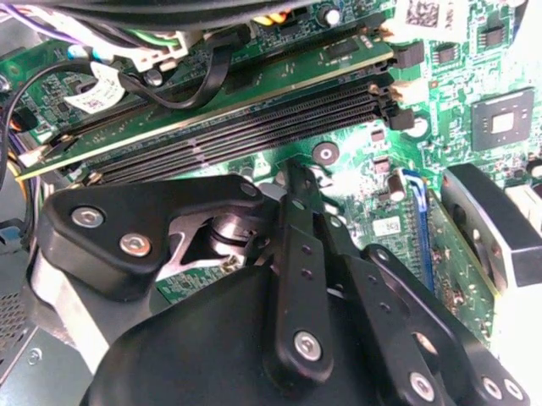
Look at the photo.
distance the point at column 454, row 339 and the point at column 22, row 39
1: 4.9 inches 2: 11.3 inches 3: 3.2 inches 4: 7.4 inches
4
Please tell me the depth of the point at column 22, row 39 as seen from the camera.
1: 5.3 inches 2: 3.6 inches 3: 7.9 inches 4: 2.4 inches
1
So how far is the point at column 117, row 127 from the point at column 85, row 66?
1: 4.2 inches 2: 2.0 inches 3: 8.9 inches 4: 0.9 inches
4
